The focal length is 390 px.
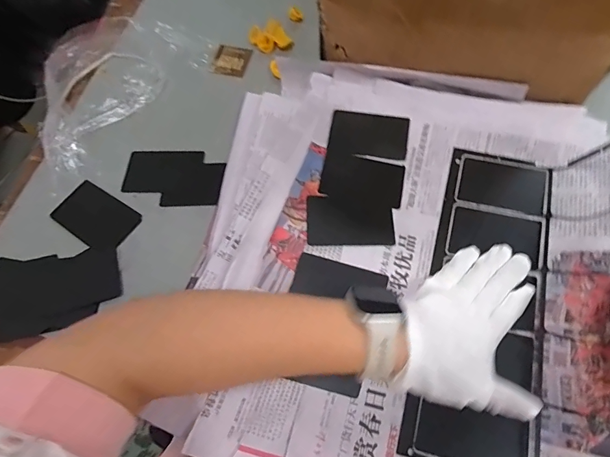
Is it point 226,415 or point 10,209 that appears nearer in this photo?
point 226,415

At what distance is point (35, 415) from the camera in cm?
20.6

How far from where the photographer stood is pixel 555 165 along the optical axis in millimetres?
381

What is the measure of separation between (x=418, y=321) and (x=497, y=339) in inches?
3.43

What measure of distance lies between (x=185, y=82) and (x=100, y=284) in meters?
0.257

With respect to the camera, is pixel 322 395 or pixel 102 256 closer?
pixel 322 395

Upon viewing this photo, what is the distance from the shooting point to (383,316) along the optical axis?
26.3cm

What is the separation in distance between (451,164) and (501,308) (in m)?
0.161

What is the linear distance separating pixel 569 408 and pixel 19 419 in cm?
36.3

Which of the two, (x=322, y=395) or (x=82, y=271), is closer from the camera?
(x=322, y=395)

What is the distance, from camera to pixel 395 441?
296mm

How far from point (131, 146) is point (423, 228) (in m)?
0.343

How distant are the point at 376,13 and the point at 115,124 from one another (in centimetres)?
31.4

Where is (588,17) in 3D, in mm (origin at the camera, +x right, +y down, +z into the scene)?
(238, -176, 311)

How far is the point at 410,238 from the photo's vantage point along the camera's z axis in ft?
1.230

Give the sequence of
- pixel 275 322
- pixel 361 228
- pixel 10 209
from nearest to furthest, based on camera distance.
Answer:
pixel 275 322, pixel 10 209, pixel 361 228

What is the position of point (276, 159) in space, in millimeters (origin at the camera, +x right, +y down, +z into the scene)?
(-27, -69, 412)

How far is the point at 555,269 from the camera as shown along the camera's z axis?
335mm

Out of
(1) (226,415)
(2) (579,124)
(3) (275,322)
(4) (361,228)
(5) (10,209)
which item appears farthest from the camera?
(4) (361,228)

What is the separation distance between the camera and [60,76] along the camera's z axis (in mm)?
488

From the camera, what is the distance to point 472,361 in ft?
0.945

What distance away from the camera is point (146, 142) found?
0.496 metres

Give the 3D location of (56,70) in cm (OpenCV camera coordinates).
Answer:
(-27.2, -17.3, 48.2)
